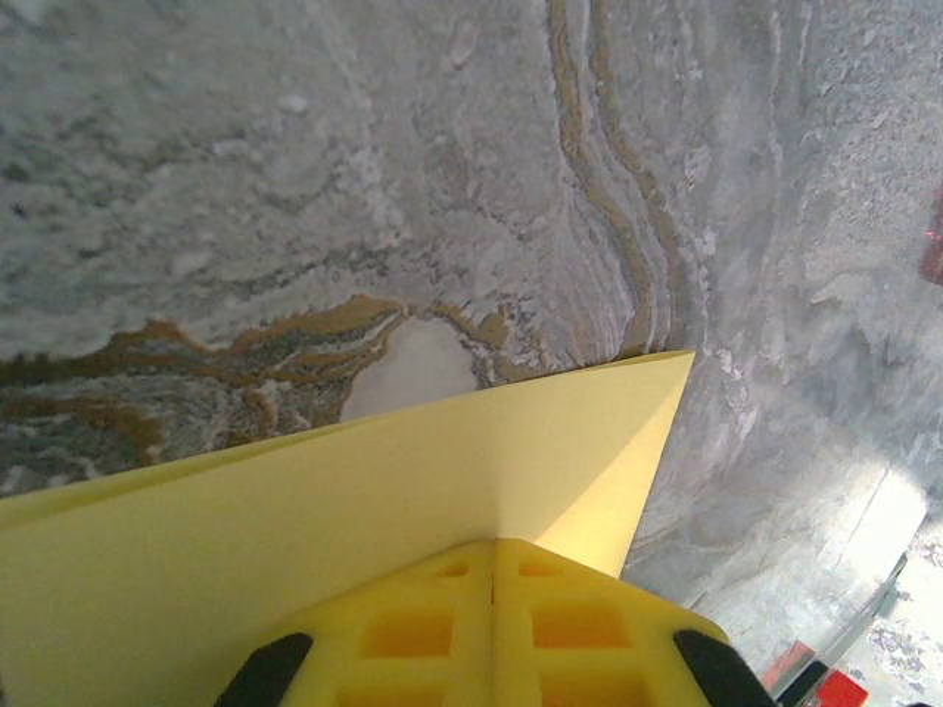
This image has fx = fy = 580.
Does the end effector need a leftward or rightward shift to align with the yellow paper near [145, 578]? My answer: left.
